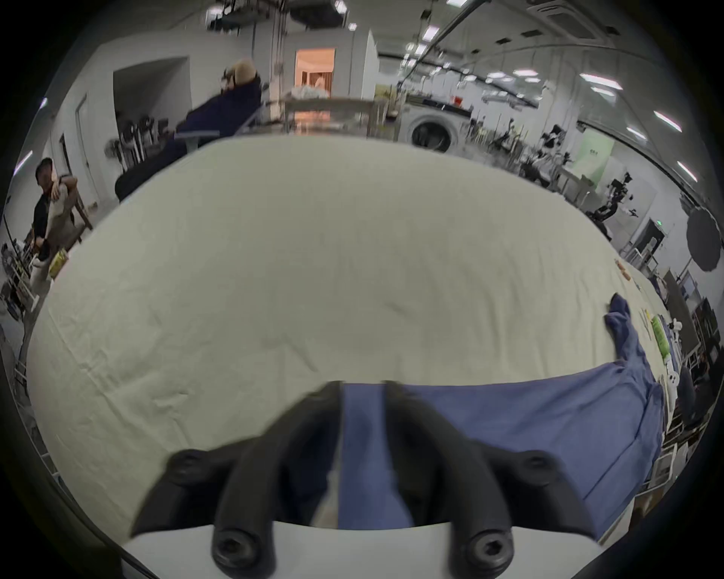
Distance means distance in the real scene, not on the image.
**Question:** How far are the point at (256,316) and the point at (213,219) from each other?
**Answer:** ~21.2 centimetres

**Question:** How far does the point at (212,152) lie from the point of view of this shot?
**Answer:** ~54.7 centimetres

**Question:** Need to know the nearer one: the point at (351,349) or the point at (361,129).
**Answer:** The point at (351,349)

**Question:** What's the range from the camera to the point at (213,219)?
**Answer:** ~27.2 centimetres

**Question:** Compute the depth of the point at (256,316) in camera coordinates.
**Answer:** ~18.1 centimetres

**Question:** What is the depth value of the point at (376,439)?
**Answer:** ~10.1 centimetres

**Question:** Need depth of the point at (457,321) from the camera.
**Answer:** ~20.1 centimetres

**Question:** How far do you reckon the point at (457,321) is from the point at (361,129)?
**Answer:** ~528.2 centimetres

